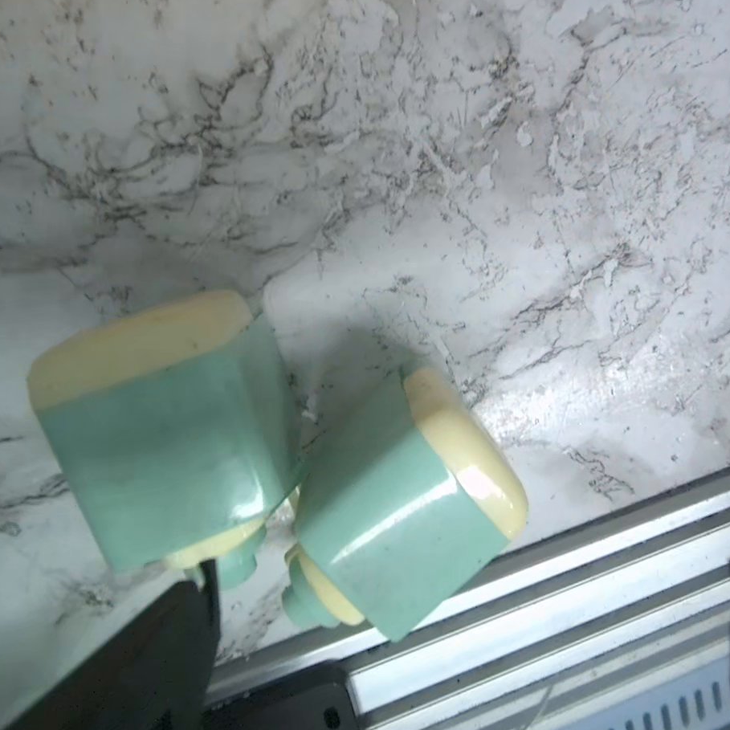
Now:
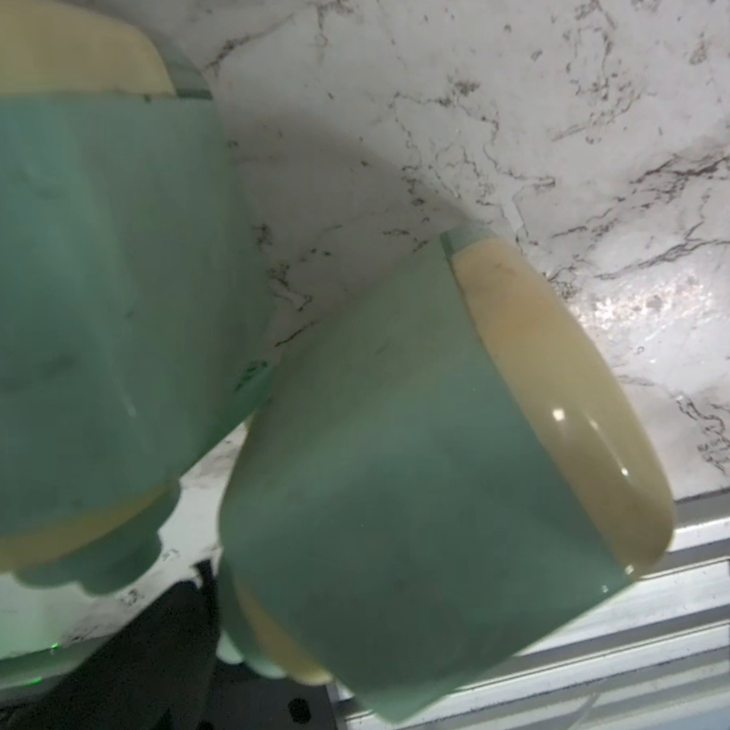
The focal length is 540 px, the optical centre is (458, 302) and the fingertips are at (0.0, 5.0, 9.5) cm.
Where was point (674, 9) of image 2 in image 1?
[519, 222]
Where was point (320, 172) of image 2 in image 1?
[323, 338]
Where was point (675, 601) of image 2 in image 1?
[598, 602]
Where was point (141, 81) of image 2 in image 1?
[244, 319]
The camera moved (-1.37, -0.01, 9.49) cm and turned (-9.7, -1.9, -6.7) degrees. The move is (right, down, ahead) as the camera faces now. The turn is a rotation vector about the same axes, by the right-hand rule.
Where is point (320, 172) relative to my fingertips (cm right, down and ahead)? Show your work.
In image 1: (323, 338)
Lens distortion: small, but non-square pixels can throw off triangulation
Depth by eye ≈ 13.7 cm
Right of the camera ≈ -3.5 cm
Down from the camera ≈ -3.1 cm
From the fingertips = (right, down, depth) - fingertips = (-3.5, -3.1, 13.7) - (0.0, 5.0, 9.5) = (-3.5, -8.1, 4.2) cm
Between the fingers? no
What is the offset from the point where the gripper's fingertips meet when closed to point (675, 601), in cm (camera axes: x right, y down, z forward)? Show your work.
In image 1: (598, 602)
Lens distortion: small
Without the rotation = (598, 602) rotated by (9.7, 1.9, 6.7) degrees = (577, 507)
Shift in x = 577 - 675 = -98 px
Pixels from centre = 577 - 458 = 119 px
Depth = (focal length × move right - pixels from centre × move ahead) / shift = (540 × (-1.37) - 119 × 9.49) / (-98) = (-739.8 - 1129.31) / (-98) = -1869.11 / (-98) = 19.1 cm
Right of the camera ≈ 7.7 cm
Down from the camera ≈ 9.9 cm
From the fingertips = (right, down, depth) - fingertips = (7.7, 9.9, 19.1) - (0.0, 5.0, 9.5) = (7.7, 4.9, 9.6) cm
Between the fingers? no
